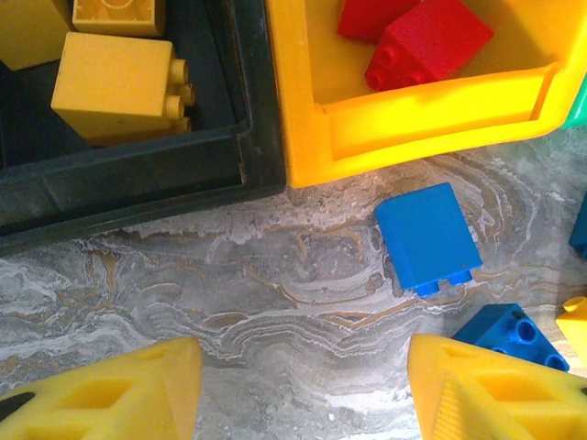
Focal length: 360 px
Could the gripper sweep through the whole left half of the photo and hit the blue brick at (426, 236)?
no
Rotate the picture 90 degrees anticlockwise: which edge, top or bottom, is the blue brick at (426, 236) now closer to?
top
